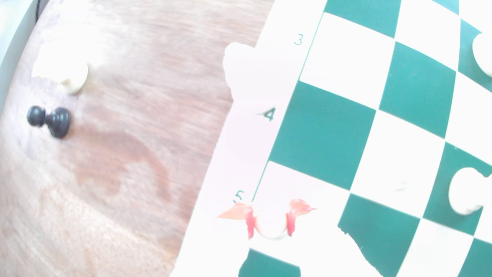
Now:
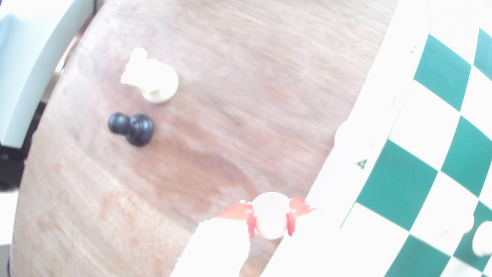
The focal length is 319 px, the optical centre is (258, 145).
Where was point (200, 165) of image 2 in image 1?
[108, 145]
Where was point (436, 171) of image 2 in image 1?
[373, 111]
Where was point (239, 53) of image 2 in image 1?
[137, 29]
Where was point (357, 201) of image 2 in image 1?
[270, 159]
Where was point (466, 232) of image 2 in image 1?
[435, 184]
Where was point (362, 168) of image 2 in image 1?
[270, 119]
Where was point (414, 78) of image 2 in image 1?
[325, 10]
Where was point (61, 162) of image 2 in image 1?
[11, 168]
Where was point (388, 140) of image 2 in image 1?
[299, 82]
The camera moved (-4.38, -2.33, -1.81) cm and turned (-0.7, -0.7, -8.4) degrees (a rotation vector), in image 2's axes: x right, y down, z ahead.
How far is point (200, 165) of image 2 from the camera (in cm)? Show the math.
Match in image 1: (108, 145)
Lens distortion: too large to triangulate
Depth ≈ 16.4 cm
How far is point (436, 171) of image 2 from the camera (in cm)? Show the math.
Match in image 1: (373, 111)
Lens distortion: too large to triangulate
Depth ≈ 14.6 cm
